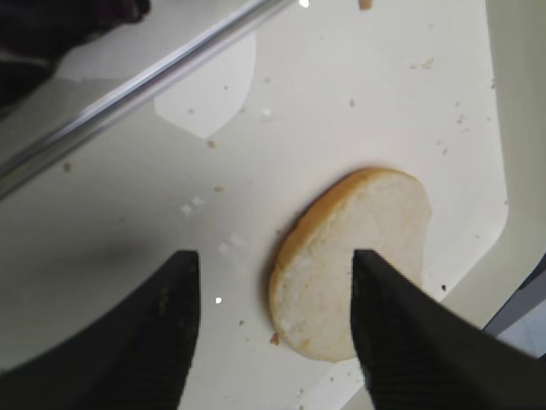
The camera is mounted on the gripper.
**Question:** For this image, determine the depth of the spot at x=125, y=255. (Unit: millimetres)
**Answer:** 138 mm

**Question:** closer to camera: the spot at x=296, y=228 or the spot at x=481, y=47?
**Answer:** the spot at x=296, y=228

**Question:** how far the spot at x=145, y=332 from the spot at x=296, y=228
(Unit: millimetres)
**Answer:** 98 mm

**Question:** is the spot at x=235, y=393 further away than 330 mm from cam
**Answer:** no

